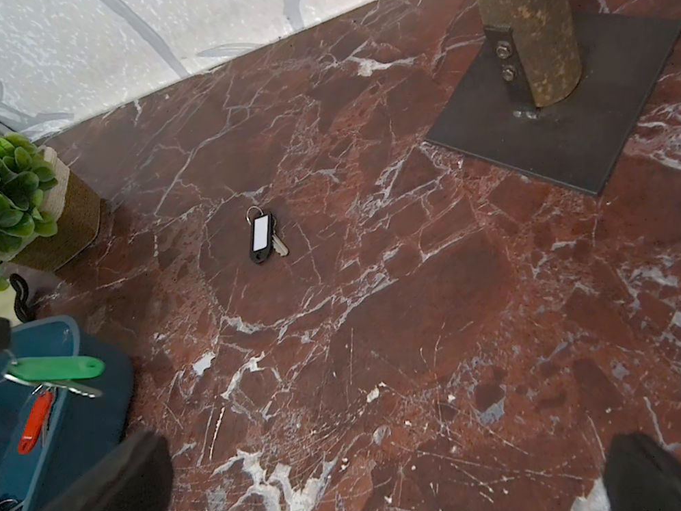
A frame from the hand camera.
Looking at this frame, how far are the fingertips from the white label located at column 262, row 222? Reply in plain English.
34.0 cm, roughly.
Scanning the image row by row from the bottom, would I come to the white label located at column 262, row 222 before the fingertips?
No.
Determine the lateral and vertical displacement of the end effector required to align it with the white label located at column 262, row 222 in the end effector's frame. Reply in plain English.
The alignment correction needed for the white label located at column 262, row 222 in the gripper's frame is 11.5 cm to the left and 12.4 cm down.
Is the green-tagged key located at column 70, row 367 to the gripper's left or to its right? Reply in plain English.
Left, I think.
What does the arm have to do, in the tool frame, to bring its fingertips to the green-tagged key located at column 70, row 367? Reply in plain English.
You'd move 22.6 cm to the left, 16.5 cm down and 17.5 cm forward.
